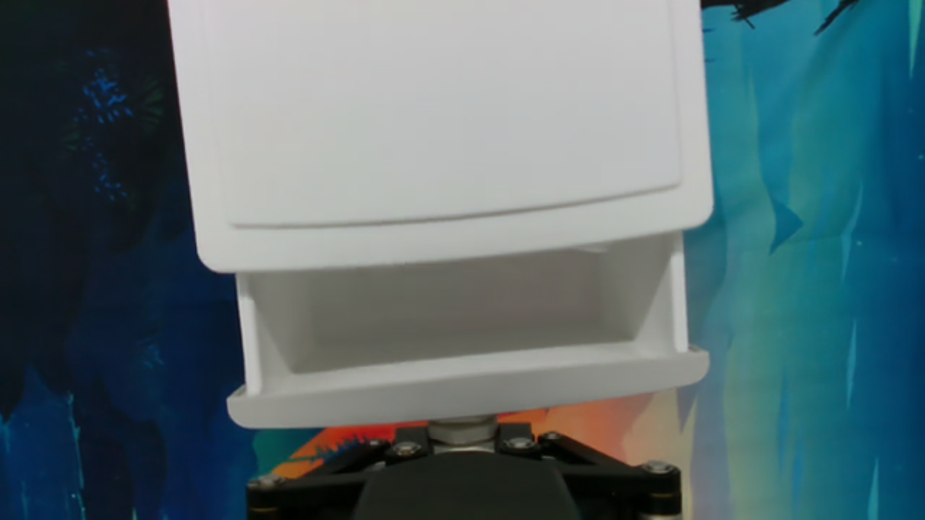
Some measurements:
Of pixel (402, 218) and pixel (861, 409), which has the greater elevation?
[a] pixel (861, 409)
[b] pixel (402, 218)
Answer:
b
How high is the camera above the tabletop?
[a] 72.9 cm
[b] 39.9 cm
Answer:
b
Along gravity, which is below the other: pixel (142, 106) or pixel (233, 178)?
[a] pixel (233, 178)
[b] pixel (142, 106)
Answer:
b
